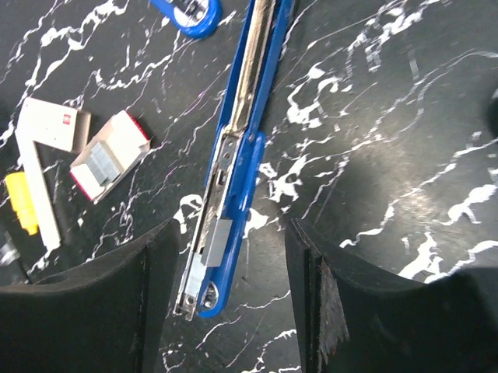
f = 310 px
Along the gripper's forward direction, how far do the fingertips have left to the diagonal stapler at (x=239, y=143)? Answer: About 7.0 centimetres
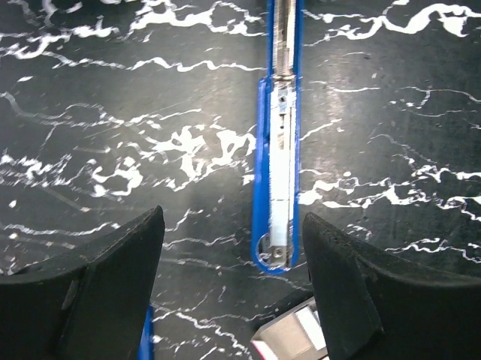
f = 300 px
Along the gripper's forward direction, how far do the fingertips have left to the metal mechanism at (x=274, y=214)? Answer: About 3.5 centimetres
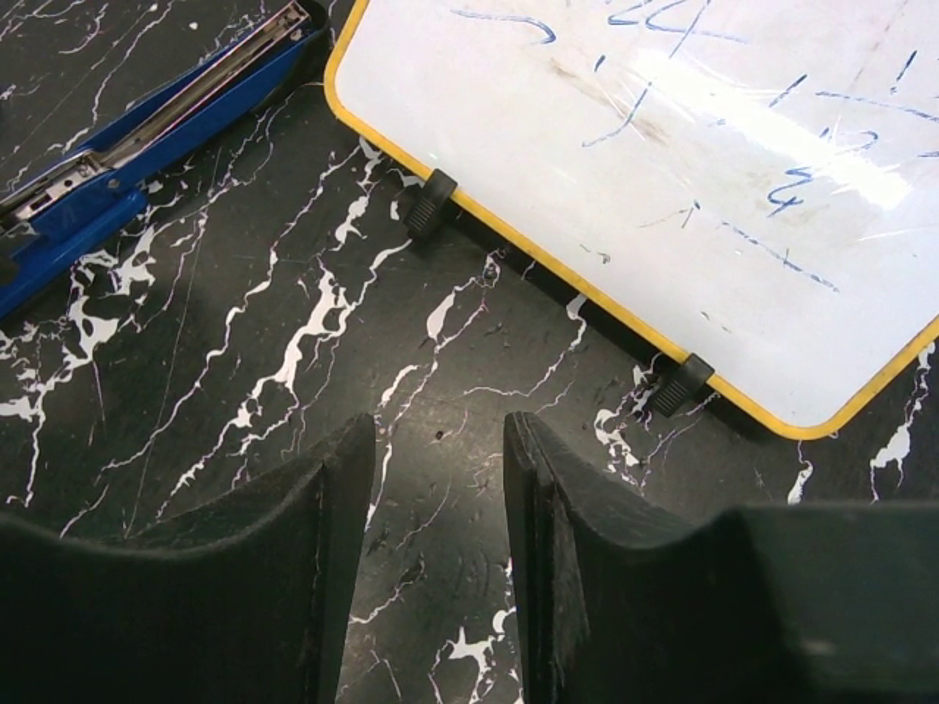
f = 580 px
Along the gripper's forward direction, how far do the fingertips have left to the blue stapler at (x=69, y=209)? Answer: About 15.7 centimetres
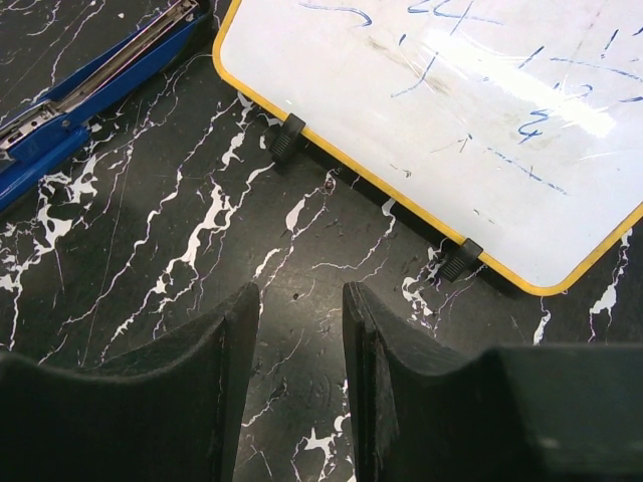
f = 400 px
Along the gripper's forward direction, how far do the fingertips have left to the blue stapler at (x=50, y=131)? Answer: About 16.2 centimetres
